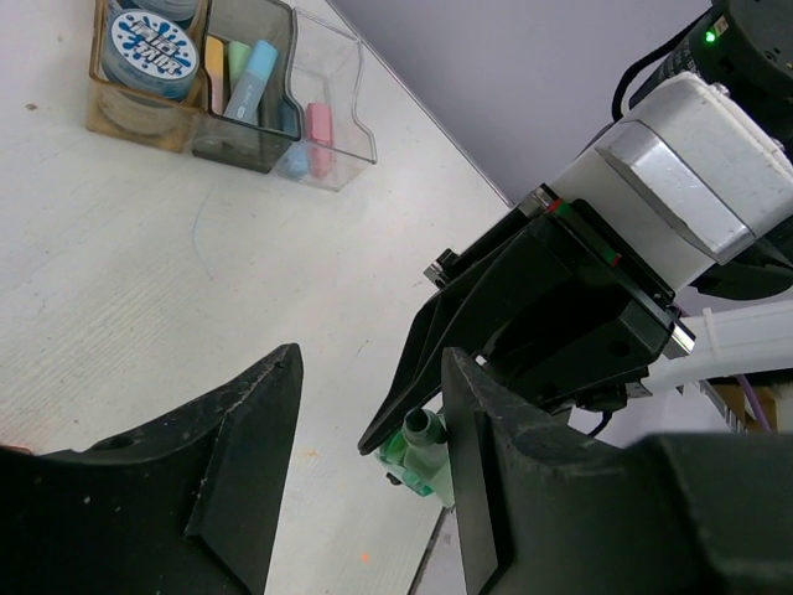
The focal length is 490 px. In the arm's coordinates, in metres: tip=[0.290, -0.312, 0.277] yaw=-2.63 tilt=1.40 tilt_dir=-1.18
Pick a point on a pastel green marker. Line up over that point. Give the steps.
Pastel green marker: pixel (238, 55)
Going straight down, the gripper lands at: (168, 462)
Error right in the image ≈ -0.021 m (measured in the arm's xy plane; from this camera angle, the point appears right of the landing spot)
Error up in the image ≈ 0.373 m
Image right, in the arm's axes = (cos(yaw), sin(yaw)) = (cos(-2.63), sin(-2.63)) = (-0.872, -0.490)
Image up, in the arm's axes = (-sin(yaw), cos(yaw)) = (0.490, -0.872)
Move = error right × image right + error up × image up = -0.021 × (-0.872, -0.490) + 0.373 × (0.490, -0.872) = (0.201, -0.315) m
Goal = tip + move = (0.290, -0.312) + (0.201, -0.315) = (0.491, -0.627) m
Length of the move = √(0.201² + (-0.315)²) = 0.374 m
Lined up to begin with (within 0.02 m)? 0.374 ≥ 0.02, so no
